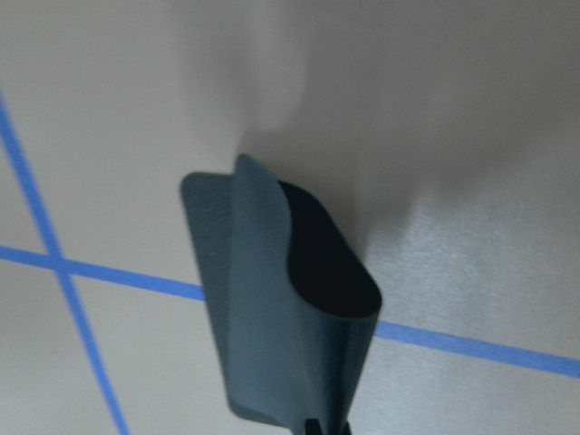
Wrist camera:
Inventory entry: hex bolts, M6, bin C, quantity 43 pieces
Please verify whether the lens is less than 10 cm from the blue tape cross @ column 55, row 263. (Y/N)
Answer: N
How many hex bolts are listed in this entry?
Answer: 43 pieces
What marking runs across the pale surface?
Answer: Crossing blue lines
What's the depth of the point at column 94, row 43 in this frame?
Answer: 14.4 cm
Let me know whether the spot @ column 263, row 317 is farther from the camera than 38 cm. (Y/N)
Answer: N
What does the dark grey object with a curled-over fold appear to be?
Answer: A folded piece of cloth
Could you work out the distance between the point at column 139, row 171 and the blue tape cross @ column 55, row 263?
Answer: 8.6 cm
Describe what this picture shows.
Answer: A dark grey, folded piece of what looks like cloth lies on a pale surface marked with crossing blue lines, with small dark tips at the bottom edge.
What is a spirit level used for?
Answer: It is used to check whether a surface is level or upright.
